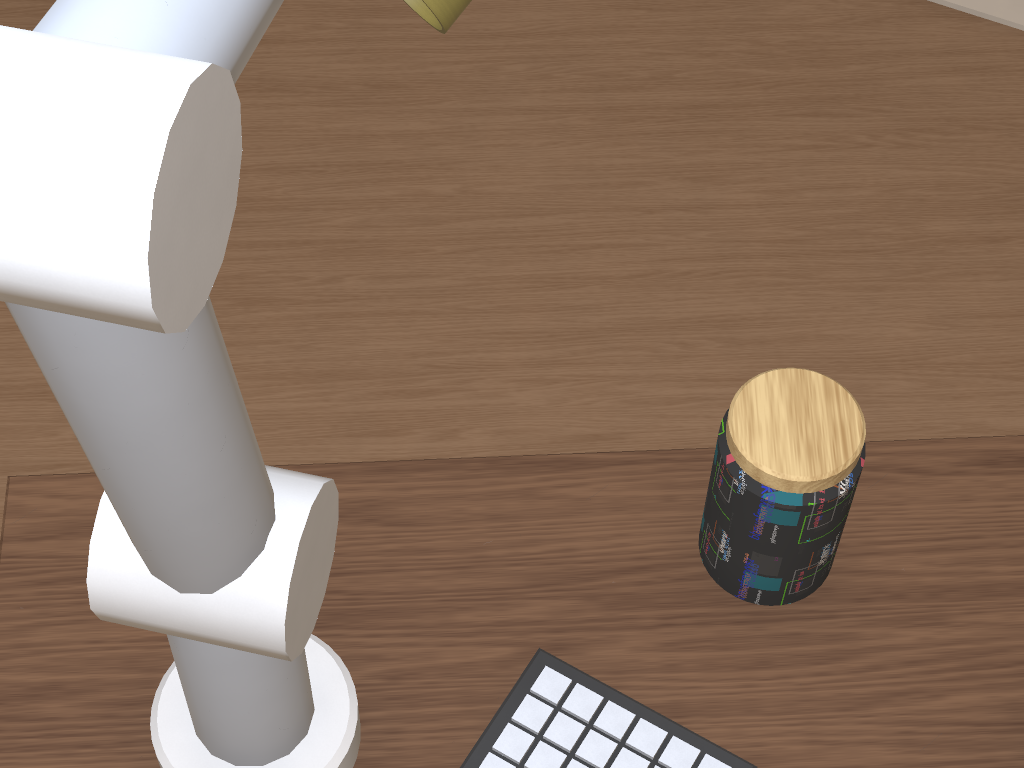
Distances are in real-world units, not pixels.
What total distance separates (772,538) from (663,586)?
9.2 centimetres

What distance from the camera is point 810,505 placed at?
3.044ft

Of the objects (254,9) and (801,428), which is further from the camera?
(801,428)

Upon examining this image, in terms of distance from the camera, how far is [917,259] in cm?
222.2

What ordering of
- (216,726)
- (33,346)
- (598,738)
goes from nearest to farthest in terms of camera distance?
(33,346), (216,726), (598,738)

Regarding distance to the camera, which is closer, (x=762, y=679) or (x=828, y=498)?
(x=828, y=498)

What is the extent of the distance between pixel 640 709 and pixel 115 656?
11.10 inches

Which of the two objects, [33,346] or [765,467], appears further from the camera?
[765,467]

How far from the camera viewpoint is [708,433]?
6.801 feet

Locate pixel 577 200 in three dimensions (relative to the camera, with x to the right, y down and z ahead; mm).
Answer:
(80, -224, 2267)

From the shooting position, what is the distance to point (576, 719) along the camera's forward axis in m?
0.962

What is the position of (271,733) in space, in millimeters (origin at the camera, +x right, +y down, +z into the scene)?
(-117, 169, 900)

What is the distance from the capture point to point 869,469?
107.2 centimetres

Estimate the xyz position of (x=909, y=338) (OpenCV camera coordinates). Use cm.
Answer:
(46.1, -5.3, 215.3)

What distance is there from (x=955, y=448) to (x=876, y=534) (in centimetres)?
7.9

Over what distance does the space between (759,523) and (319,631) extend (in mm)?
246

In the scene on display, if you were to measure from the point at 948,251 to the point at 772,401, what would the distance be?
4.459 feet

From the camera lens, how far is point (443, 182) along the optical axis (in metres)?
2.281

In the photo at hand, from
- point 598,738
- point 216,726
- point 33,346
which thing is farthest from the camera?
point 598,738

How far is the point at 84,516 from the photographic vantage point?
104.5cm

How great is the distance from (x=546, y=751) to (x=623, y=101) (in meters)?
1.523

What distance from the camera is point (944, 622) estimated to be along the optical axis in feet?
3.330

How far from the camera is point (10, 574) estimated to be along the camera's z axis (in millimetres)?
1023
